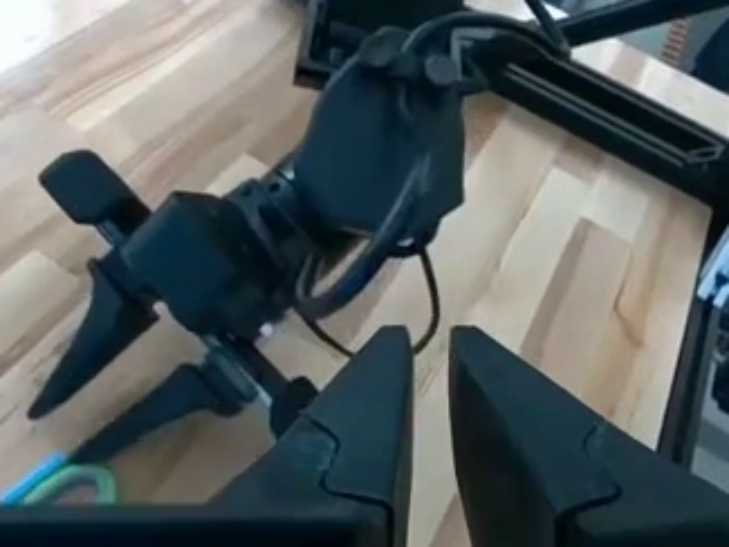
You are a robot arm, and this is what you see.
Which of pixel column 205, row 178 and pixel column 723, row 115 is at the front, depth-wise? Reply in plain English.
I'd say pixel column 205, row 178.

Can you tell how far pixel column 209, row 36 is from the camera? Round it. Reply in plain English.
56 centimetres, roughly.

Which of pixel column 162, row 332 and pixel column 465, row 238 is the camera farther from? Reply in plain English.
Pixel column 465, row 238 is further away.

